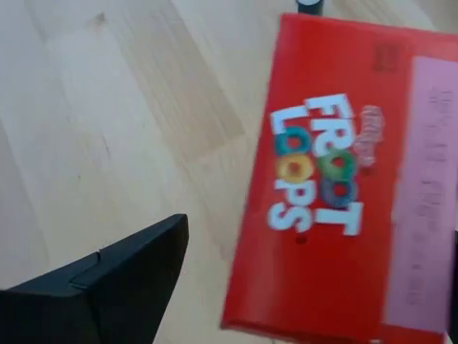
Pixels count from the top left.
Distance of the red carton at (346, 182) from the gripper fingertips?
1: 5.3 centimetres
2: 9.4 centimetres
1

